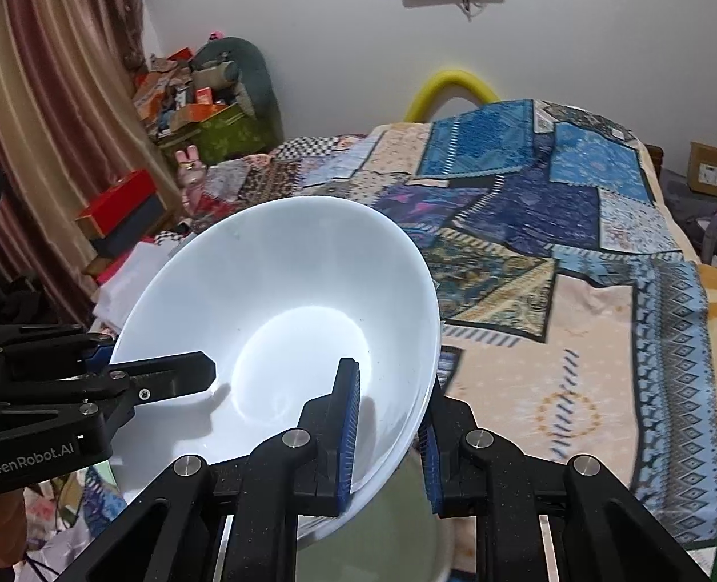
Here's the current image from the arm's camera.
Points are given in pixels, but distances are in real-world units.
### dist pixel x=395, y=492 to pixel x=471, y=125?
Somewhere around 0.735 m.

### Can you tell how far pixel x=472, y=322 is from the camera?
I'd say 0.329 m.

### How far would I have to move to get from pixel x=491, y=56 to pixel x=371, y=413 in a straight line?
About 1.523 m, straight-line.

